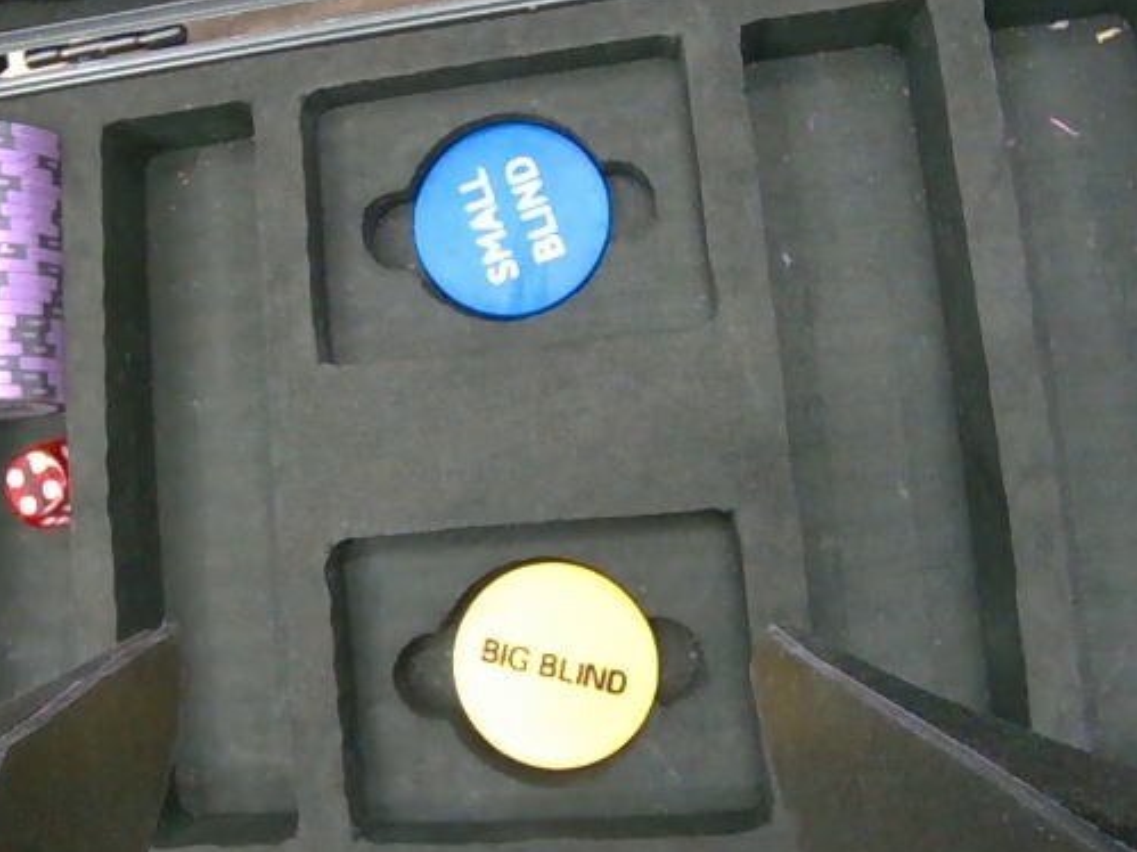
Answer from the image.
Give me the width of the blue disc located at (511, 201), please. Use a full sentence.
In reality, the blue disc located at (511, 201) is 1.9 inches wide.
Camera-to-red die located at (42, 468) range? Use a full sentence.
The camera sees the red die located at (42, 468) at a depth of 9.7 inches.
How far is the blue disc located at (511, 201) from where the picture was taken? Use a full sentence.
The z-distance from the camera to the blue disc located at (511, 201) is 9.6 inches.
